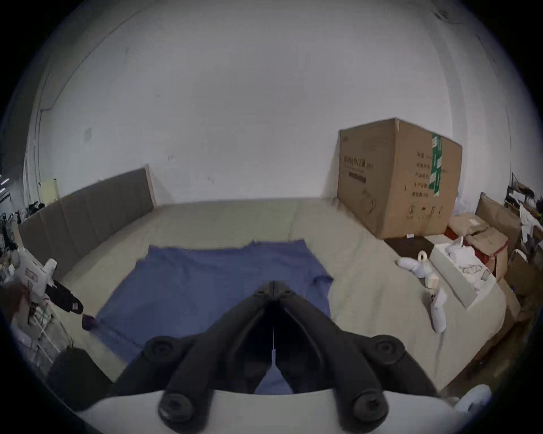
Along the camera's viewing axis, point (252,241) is 24.2 inches out.
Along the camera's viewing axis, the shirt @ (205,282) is 16.2 inches out.
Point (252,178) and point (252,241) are 24.4 inches apart.
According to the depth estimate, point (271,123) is 37.4 inches from the camera.
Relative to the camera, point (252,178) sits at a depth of 43.5 inches.
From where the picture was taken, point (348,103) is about 33.5 inches away.
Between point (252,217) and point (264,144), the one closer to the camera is point (252,217).
